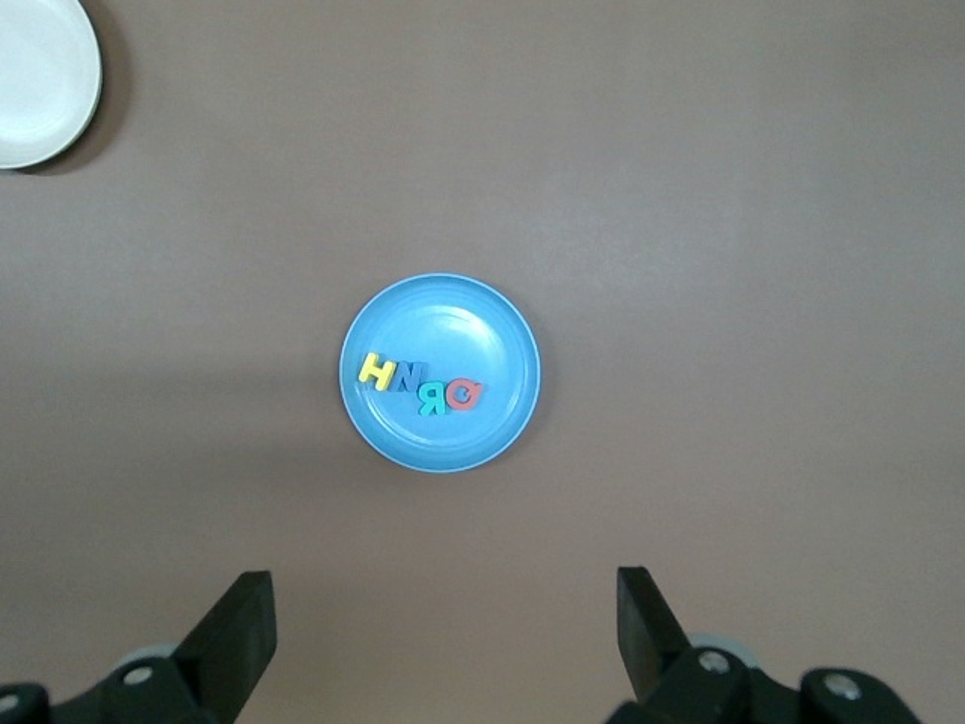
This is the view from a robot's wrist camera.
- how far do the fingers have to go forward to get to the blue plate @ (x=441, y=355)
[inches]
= 17.1
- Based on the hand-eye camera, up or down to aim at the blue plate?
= up
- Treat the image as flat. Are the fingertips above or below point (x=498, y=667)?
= above
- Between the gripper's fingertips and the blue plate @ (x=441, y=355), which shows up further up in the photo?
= the blue plate @ (x=441, y=355)
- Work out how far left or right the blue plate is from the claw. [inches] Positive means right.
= -1.2
